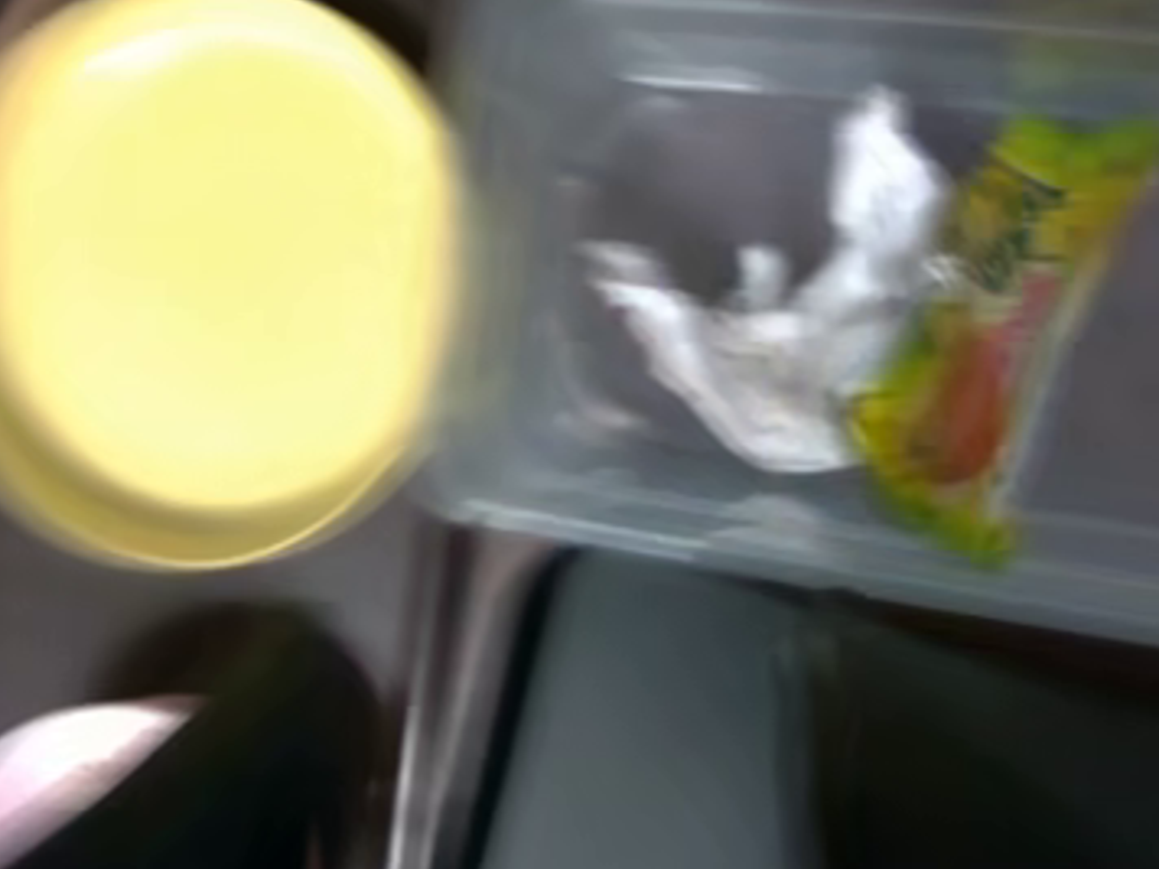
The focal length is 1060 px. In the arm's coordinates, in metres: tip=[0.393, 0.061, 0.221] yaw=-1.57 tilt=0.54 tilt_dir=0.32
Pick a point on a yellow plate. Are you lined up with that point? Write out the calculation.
Yellow plate: at (180, 307)
Going straight down, the gripper lands at: (685, 473)
Error right in the picture ~ -0.167 m
Error up in the picture ~ 0.051 m
Picture right, in the arm's axes = (cos(yaw), sin(yaw)) = (cos(-1.57), sin(-1.57)) = (0.001, -1.000)
Picture up, in the arm's axes = (-sin(yaw), cos(yaw)) = (1.000, 0.001)
Move = error right * picture right + error up * picture up = -0.167 * (0.001, -1.000) + 0.051 * (1.000, 0.001) = (0.051, 0.167) m
Goal = tip + move = (0.393, 0.061) + (0.051, 0.167) = (0.444, 0.228) m
Distance to move = sqrt(0.051**2 + 0.167**2) = 0.175 m
Lined up (within 0.02 m)? 0.175 >= 0.02, so no
